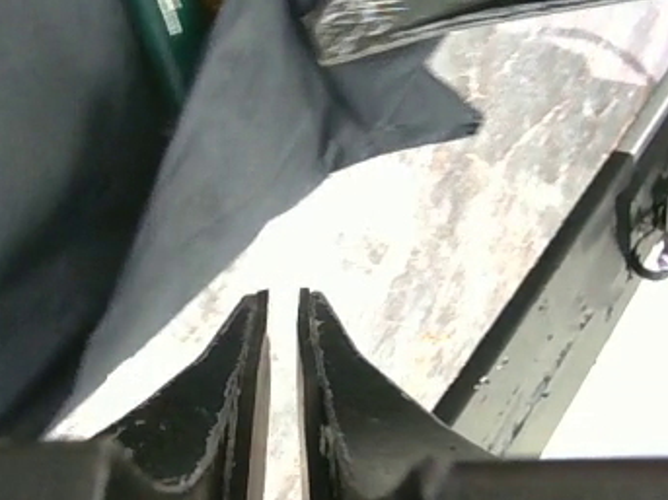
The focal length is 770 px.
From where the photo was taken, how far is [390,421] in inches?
3.46

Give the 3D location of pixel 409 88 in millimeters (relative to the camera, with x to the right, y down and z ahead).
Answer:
(19, -41, 194)

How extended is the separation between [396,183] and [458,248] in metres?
0.060

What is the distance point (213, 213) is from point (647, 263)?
1.194 feet

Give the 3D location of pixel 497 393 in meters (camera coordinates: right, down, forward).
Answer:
(0.078, 0.069, 0.375)

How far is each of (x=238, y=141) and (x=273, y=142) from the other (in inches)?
0.53

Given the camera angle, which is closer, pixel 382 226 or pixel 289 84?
pixel 289 84

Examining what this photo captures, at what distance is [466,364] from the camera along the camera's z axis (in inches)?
13.53

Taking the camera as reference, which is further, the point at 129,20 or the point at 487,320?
the point at 487,320

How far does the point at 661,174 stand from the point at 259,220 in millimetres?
342

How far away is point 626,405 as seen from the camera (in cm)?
57.7

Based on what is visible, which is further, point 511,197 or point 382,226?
point 511,197

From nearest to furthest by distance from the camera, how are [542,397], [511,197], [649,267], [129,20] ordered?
[129,20]
[511,197]
[542,397]
[649,267]

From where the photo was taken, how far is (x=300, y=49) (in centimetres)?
18.2

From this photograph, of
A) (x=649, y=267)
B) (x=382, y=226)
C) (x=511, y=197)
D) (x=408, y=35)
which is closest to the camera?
(x=408, y=35)

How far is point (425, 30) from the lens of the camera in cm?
17.8

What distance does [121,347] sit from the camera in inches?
6.71

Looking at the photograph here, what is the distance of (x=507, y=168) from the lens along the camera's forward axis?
12.46 inches

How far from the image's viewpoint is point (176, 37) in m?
0.155

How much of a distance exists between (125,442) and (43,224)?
0.087m

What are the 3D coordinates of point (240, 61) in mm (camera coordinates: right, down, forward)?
(-21, -42, 165)

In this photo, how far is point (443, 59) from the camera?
9.98 inches
